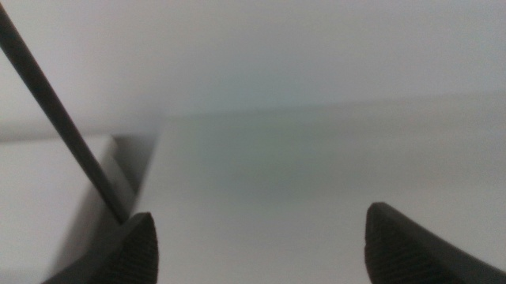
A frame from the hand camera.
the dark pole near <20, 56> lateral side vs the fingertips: Left
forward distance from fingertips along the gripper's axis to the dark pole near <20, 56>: 9.9 in
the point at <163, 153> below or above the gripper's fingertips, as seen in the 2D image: Above
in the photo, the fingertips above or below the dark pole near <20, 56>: Below
